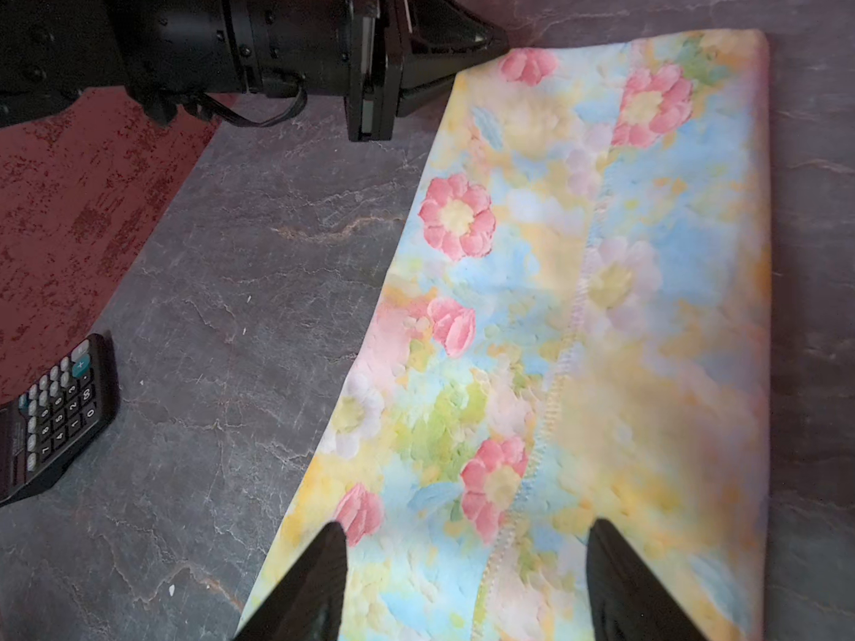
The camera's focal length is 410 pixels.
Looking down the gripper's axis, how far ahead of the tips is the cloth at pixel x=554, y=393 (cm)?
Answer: 9.4 cm.
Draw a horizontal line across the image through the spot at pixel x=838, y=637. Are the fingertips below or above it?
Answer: Above.
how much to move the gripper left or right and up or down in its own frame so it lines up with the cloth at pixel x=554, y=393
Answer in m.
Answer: 0.043 m to the right, then 0.029 m down.
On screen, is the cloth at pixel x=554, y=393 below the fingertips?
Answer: No.
